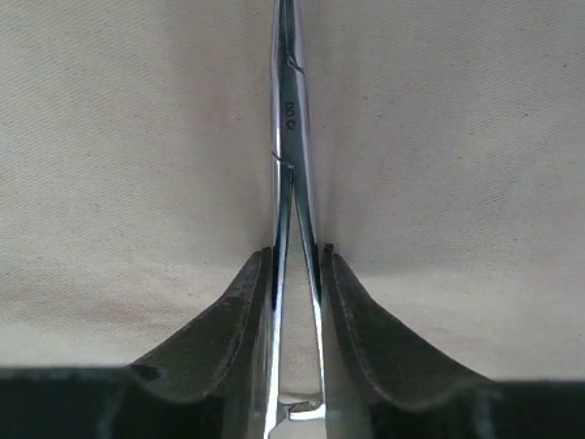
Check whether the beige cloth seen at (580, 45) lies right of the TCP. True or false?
true
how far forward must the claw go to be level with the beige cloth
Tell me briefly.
2.5 cm more.
